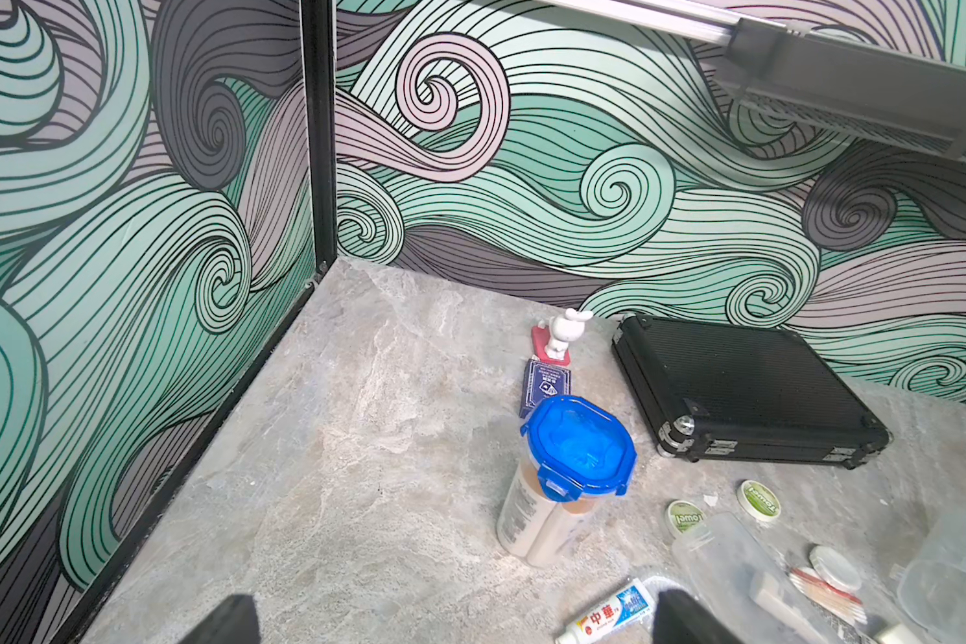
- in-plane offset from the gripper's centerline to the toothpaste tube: 13.2 cm right, 27.3 cm down.
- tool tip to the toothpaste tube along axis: 18.5 cm.
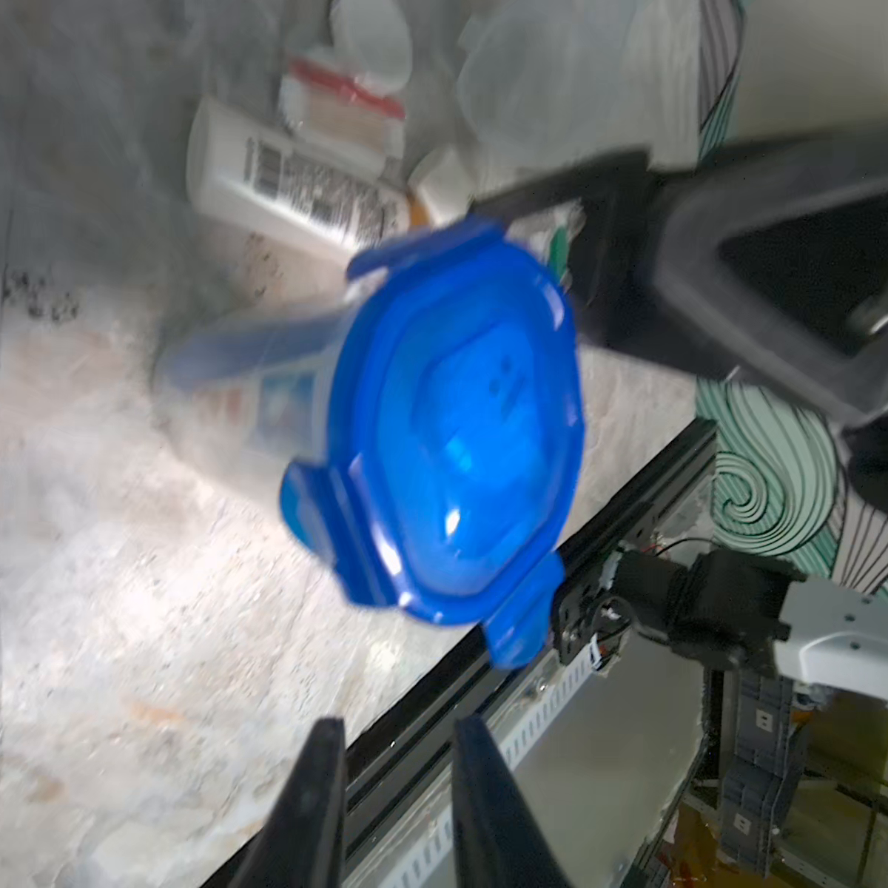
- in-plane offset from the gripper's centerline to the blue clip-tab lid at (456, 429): 1.3 cm right, 4.3 cm up.
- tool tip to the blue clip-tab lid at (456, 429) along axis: 3.9 cm.
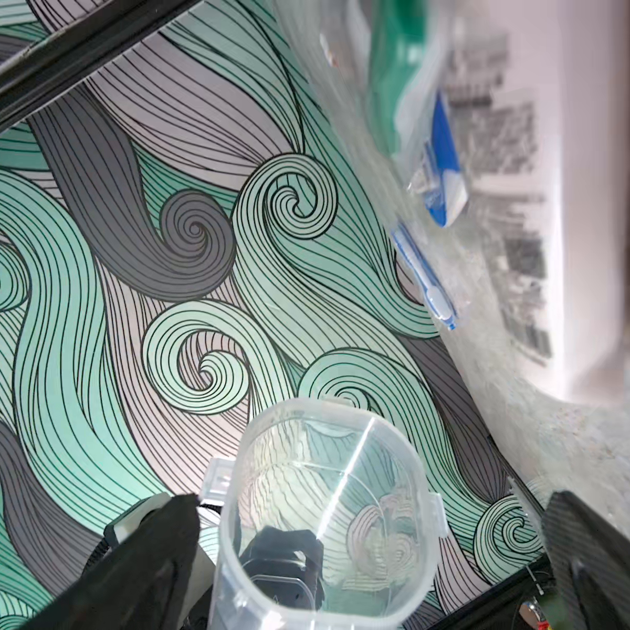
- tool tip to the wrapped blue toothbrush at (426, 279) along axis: 24.7 cm.
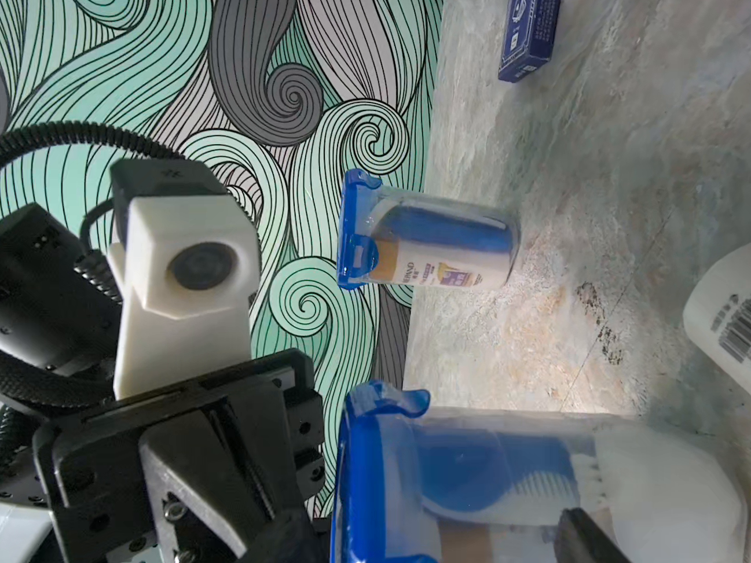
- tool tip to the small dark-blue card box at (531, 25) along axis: 29.5 cm.
